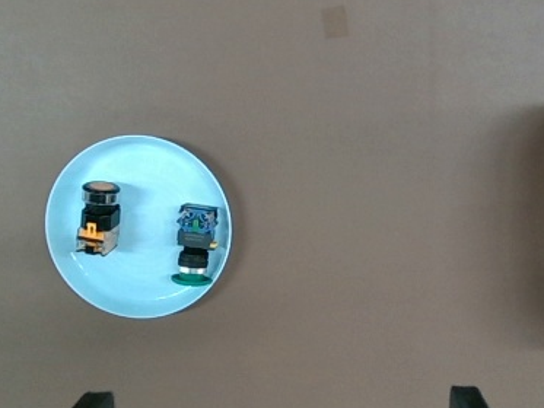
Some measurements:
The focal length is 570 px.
Q1. how far between the point at (428,279) and the point at (63,311)
I need it in mm.
A1. 381

Q2. Can you tell how far the point at (428,279) is from the camera? I need it in mm.
A2. 572

Q3. What is the distance between the camera and the point at (334,324)? I need it in mm.
A3. 588

Q4. Find the distance between the point at (216,292) and the camera. I need it in mm.
A4. 595

Q5. How far does the point at (419,104) sit from the point at (16,179)? I need it in mm.
A5. 414

Q6. depth of the point at (63,311)
I need it in mm.
A6. 613

